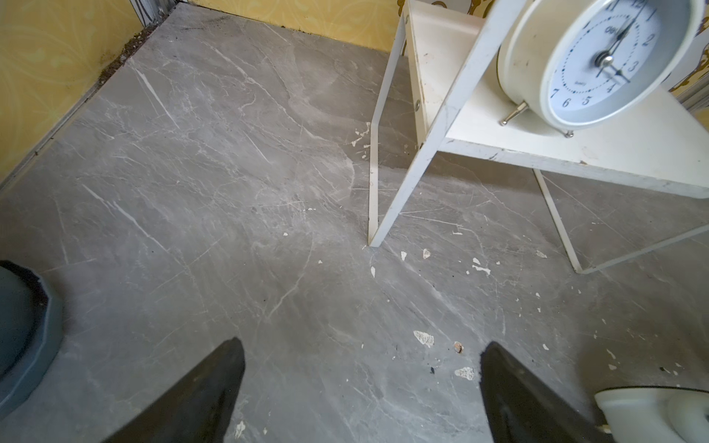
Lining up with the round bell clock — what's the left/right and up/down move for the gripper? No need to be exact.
13 cm right, 10 cm up
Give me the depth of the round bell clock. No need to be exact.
Approximately 14 cm
